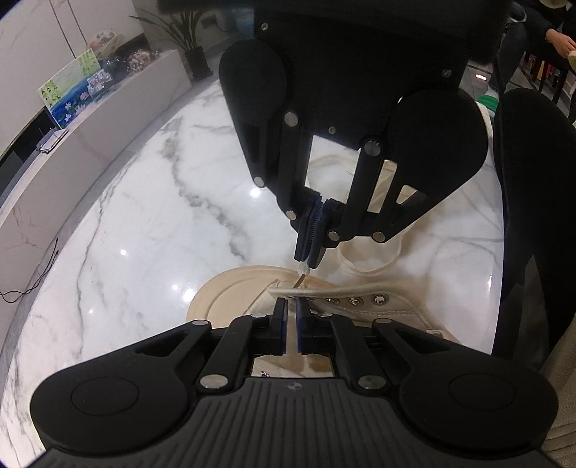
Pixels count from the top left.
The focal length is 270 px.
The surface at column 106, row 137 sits 1049 millimetres from the camera.
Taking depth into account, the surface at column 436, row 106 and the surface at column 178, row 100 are 1686 millimetres apart.
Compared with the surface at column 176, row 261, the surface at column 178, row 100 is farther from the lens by 1084 millimetres.
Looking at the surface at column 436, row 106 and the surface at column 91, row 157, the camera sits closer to the surface at column 436, row 106.
